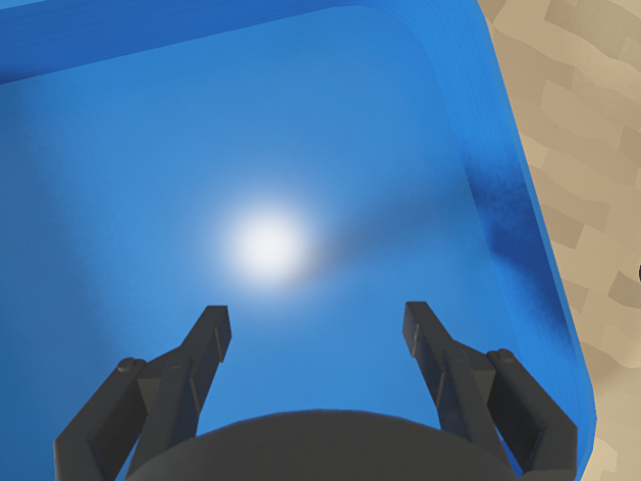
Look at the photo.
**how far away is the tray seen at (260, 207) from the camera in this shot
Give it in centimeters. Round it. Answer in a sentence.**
Relative to the camera, the tray seen at (260, 207) sits at a depth of 15 cm.

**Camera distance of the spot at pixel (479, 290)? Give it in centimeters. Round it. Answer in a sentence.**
The distance between the lens and the spot at pixel (479, 290) is 17 cm.

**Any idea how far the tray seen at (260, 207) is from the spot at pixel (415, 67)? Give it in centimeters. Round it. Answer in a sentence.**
The actual distance between the tray seen at (260, 207) and the spot at pixel (415, 67) is close to 11 cm.

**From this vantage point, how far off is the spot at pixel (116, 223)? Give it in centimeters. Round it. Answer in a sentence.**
The range from the camera to the spot at pixel (116, 223) is 14 cm.

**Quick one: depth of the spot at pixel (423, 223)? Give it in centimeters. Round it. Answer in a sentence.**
The range from the camera to the spot at pixel (423, 223) is 16 cm.

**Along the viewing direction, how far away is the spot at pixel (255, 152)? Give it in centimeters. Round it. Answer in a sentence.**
The distance between the lens and the spot at pixel (255, 152) is 15 cm.

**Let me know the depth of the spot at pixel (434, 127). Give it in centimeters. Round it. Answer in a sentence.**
The spot at pixel (434, 127) is at a depth of 16 cm.

